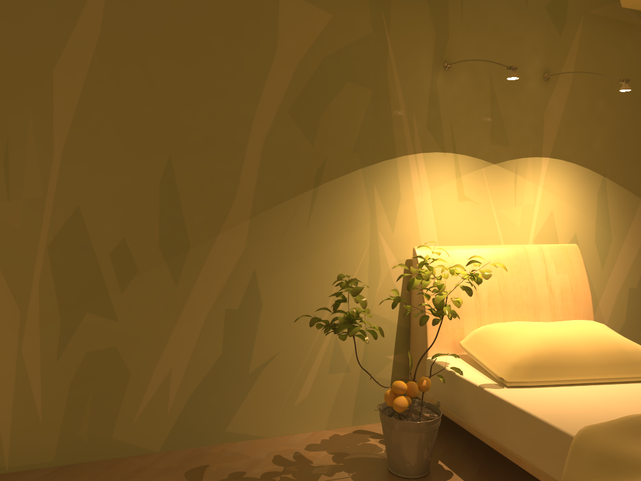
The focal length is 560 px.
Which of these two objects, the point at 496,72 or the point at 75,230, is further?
the point at 496,72

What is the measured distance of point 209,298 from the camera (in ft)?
8.07

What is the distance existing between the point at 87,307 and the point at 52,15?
1.16m

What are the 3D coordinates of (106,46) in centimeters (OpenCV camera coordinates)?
(-86, -78, 224)

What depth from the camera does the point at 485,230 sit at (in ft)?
9.59

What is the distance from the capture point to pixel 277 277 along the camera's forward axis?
2559 millimetres

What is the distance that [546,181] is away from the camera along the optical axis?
119 inches

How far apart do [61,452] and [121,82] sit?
1.55m

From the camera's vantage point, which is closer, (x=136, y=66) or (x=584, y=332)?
(x=136, y=66)

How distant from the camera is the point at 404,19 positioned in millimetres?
2673

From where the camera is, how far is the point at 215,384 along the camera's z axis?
250 centimetres

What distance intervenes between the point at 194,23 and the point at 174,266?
104cm

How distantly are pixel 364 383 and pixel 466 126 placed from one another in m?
1.40

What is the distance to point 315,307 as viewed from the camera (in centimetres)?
263

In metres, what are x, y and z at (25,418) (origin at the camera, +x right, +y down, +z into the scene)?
(-1.19, 0.72, 2.25)

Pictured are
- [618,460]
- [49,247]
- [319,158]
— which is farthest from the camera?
[319,158]

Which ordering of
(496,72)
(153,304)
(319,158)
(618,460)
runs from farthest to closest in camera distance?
(496,72) > (319,158) > (153,304) > (618,460)

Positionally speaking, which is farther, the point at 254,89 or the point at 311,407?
the point at 311,407

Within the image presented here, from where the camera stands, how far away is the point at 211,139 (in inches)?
94.9

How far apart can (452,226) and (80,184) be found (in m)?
1.77

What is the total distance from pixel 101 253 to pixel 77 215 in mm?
183

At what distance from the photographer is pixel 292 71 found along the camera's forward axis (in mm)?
2508

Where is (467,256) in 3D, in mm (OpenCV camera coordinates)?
(740, 80, 2799)
